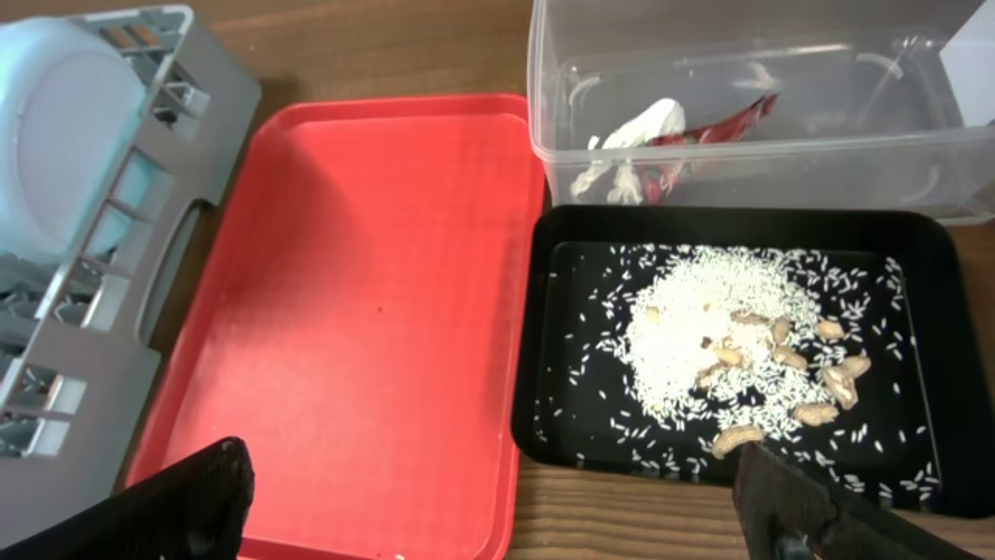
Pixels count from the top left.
[INFO] the black tray at 562,428 L-R distance from jaws: 0.047 meters to the right
[INFO] the black tray at 562,428 depth along approach from fingertips: 0.205 meters
